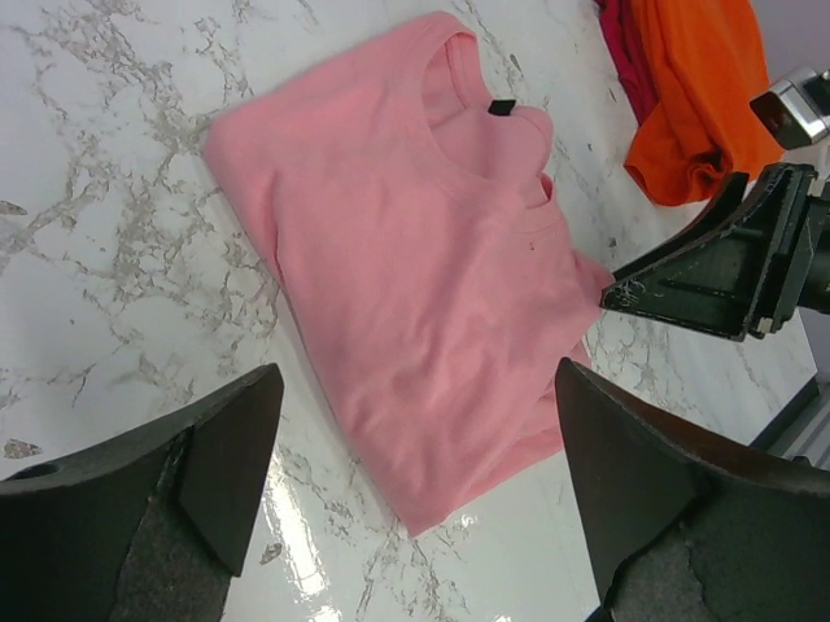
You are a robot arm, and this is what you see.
the light pink t-shirt near <396, 204> overall length (m): 0.265
distance between the light pink t-shirt near <396, 204> and the black tag near <499, 106> (m): 0.113
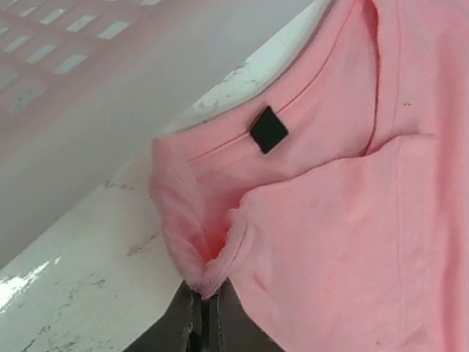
distance between the pink shirt near <386, 242> and the black tag near <268, 130> (m): 0.116
